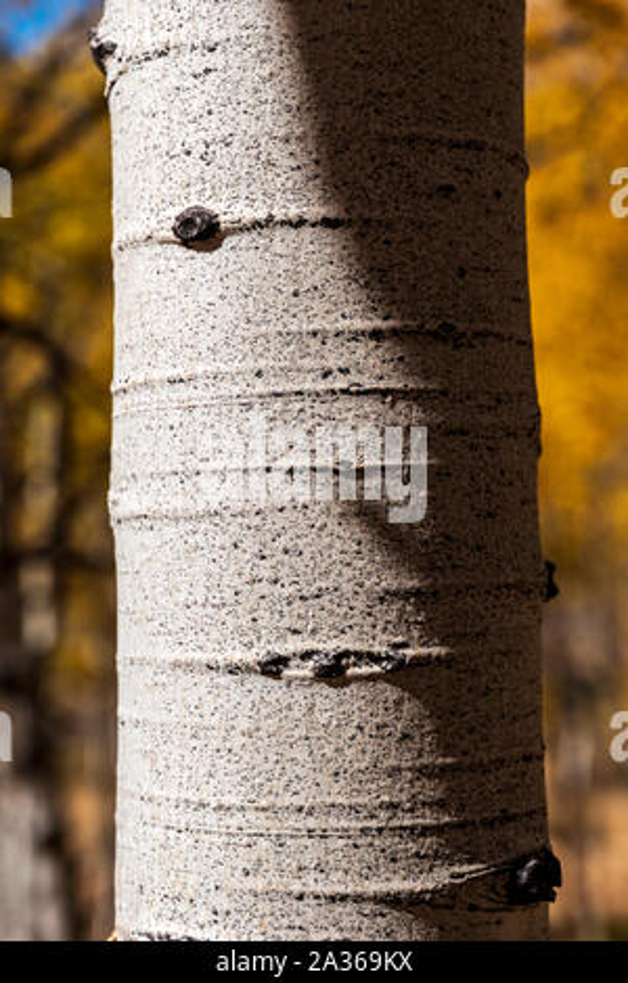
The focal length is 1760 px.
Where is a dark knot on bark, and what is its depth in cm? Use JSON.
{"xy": [534, 879], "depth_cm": 84.8}
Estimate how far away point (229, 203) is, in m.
0.84
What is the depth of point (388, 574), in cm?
82.3
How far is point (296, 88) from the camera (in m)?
0.84
